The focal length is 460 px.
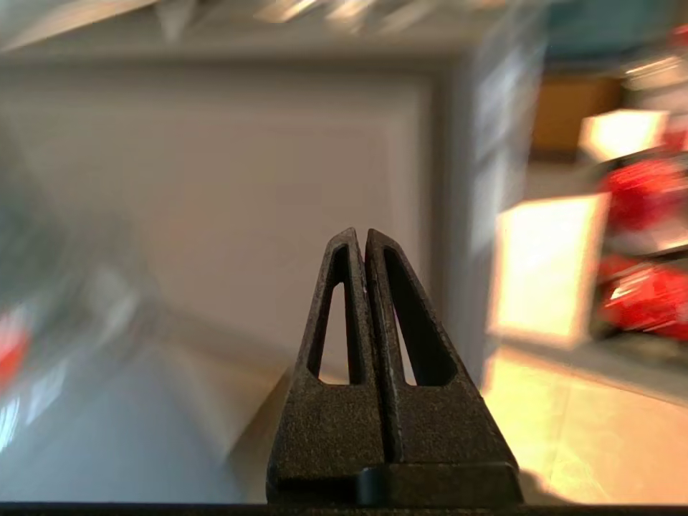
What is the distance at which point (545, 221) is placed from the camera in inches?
25.46

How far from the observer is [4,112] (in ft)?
1.539

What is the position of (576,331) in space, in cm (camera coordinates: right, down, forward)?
(24.4, 7.7, 49.2)

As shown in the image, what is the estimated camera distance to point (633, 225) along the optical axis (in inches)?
23.24

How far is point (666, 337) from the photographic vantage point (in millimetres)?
452

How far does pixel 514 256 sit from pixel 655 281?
155 millimetres

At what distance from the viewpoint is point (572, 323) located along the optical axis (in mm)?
501

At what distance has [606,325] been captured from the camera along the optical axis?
1.602ft

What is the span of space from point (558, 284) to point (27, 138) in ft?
2.026

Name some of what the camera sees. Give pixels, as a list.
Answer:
- open fridge door (221, 180)

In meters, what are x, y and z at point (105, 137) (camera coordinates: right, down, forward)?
(-0.219, -0.111, 0.413)

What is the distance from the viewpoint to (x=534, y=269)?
57.5cm

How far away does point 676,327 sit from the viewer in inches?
17.72
